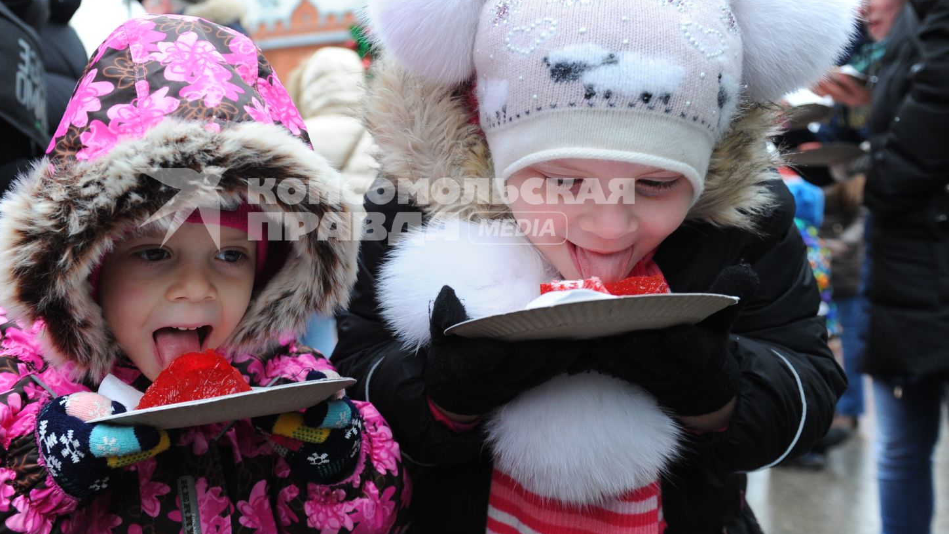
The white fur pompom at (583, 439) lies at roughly seventy-two centimetres from the camera.
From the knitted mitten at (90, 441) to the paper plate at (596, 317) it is thirty-three centimetres.
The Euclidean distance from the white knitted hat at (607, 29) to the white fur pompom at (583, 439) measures twenty-eight centimetres.
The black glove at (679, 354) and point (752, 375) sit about twelve centimetres from each other.
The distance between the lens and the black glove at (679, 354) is sixty-eight centimetres.
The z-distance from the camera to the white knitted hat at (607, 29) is seventy-two centimetres.
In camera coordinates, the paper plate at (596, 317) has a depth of sixty-three centimetres.
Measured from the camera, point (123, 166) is seventy-three centimetres away.
